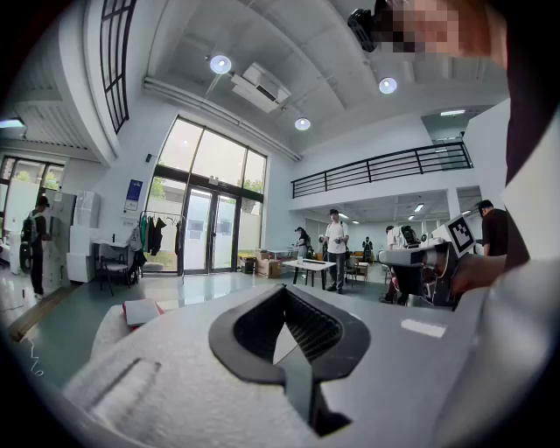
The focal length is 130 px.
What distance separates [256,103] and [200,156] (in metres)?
2.284

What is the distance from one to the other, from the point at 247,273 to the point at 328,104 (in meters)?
6.406

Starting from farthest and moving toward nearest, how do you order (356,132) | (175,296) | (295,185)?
(295,185) > (356,132) > (175,296)

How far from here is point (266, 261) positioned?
3703mm

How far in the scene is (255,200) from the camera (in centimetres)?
448.2

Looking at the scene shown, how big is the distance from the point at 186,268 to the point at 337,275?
3.636 m

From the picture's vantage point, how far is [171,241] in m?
2.567

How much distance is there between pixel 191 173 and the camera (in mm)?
2960

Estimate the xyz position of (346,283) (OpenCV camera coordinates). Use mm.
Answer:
(1649, 1671, 3054)

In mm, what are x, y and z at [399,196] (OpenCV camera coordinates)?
(3371, -687, 3051)

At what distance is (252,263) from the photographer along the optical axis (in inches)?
152.80

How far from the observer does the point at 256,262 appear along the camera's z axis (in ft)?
12.886

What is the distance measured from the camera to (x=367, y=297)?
2.095 meters

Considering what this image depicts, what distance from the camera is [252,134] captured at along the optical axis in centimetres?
400.1

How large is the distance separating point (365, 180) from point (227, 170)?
425.8 centimetres

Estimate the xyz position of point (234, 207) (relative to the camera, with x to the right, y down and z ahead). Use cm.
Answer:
(-149.1, -38.5, 395.0)

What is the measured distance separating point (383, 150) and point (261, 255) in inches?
195.80

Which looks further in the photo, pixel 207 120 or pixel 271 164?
pixel 271 164

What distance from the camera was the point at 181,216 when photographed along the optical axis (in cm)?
269.7

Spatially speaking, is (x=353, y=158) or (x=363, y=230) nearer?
(x=353, y=158)

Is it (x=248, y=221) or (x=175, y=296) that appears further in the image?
(x=248, y=221)

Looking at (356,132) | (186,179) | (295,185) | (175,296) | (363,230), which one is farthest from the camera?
(363,230)

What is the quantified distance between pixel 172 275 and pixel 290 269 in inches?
140.80
